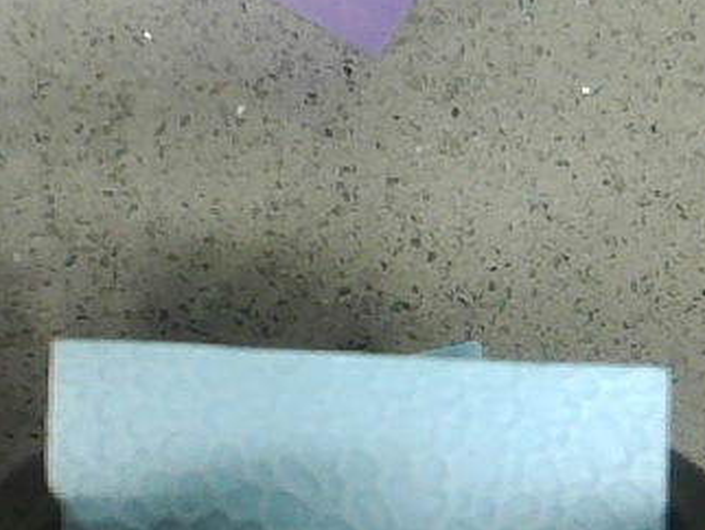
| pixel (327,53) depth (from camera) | 27 cm |
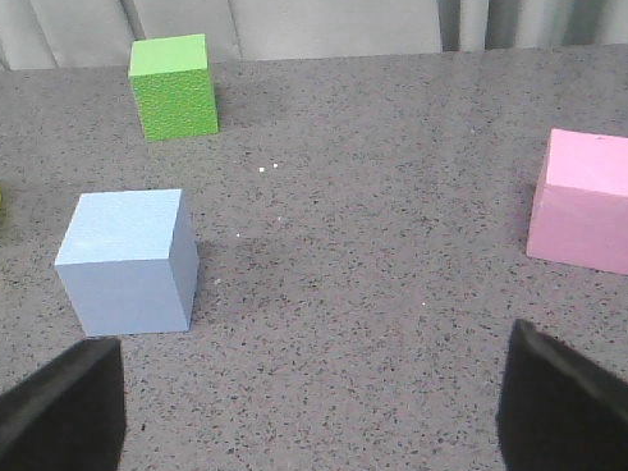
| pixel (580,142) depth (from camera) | 39 cm |
